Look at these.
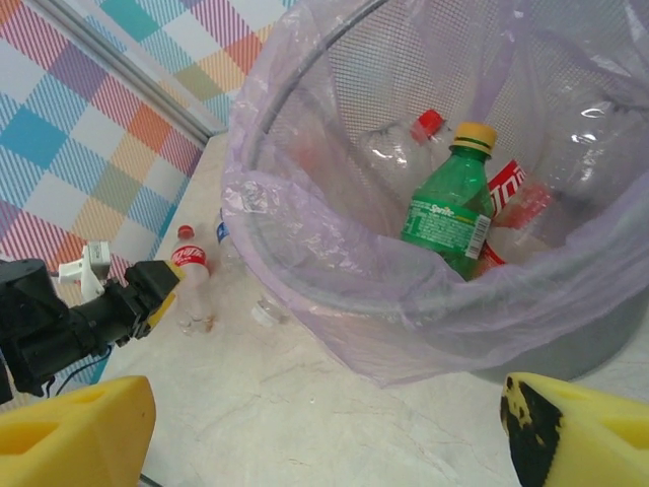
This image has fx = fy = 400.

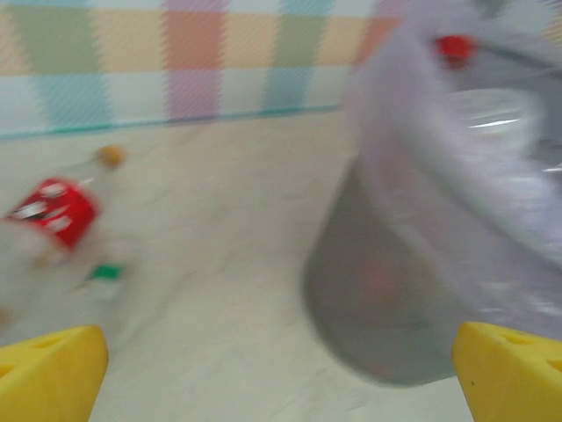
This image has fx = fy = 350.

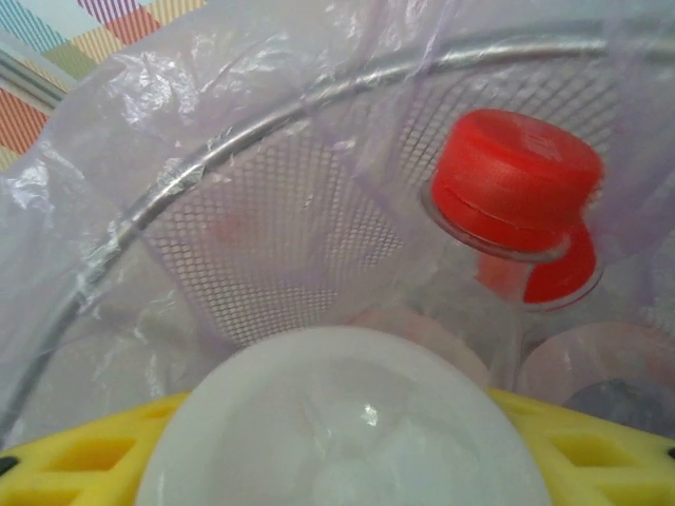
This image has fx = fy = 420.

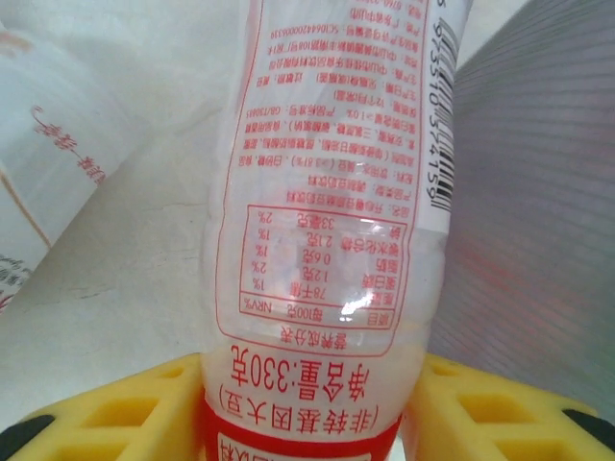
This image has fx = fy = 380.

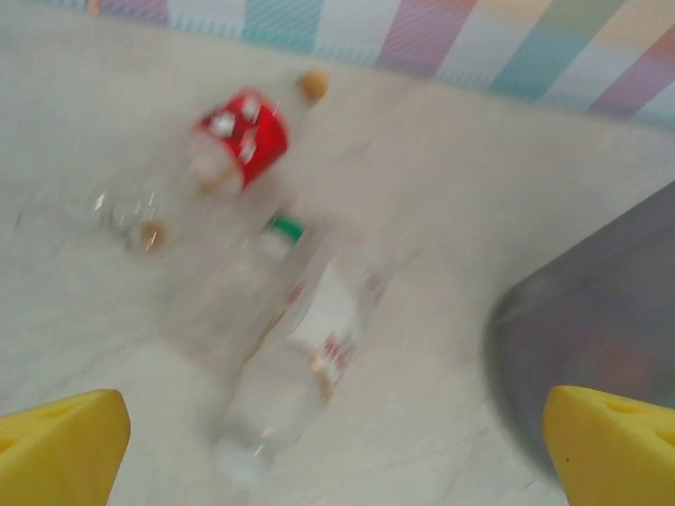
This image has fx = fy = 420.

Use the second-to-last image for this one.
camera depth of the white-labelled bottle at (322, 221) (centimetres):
6.0
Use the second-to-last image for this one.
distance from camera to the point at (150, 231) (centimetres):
20.5
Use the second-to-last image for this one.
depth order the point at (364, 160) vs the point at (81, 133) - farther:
point at (81, 133)
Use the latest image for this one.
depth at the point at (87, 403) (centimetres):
8.1
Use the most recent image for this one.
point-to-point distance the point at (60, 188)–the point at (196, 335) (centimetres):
17.6
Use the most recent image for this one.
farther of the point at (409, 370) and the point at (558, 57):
point at (558, 57)
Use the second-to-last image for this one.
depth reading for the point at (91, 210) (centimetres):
19.7
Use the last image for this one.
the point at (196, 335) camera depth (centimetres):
33.2
